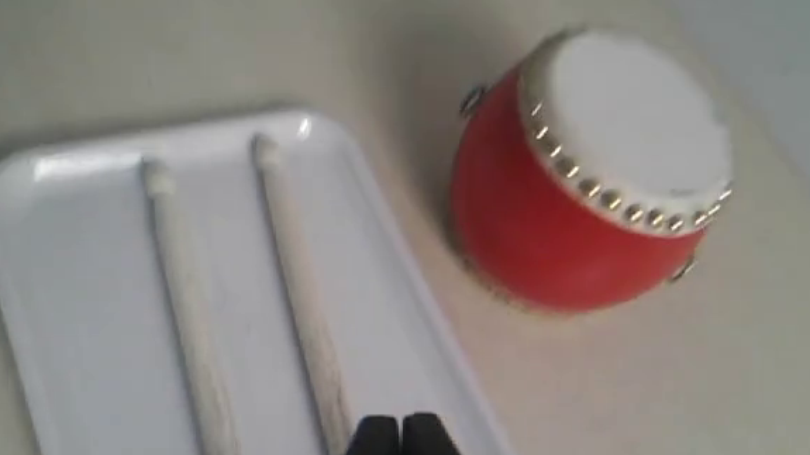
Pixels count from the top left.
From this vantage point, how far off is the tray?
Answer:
In this image, the depth of the tray is roughly 30.5 centimetres.
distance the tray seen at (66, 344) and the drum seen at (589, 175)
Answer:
Measured in 3D, the distance from the tray to the drum is 24.0 centimetres.
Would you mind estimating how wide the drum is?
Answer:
The physical width of the drum comes out to 13.2 centimetres.
